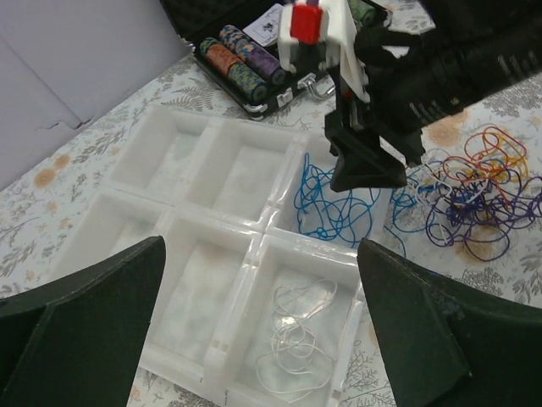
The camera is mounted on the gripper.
The white tray at column 207, row 182 is to the right of the end effector, true?
Answer:
No.
Along the gripper's forward direction, how far do the fingertips have left to the white tray at column 207, row 182? No need to be exact.
Answer:
231 mm.
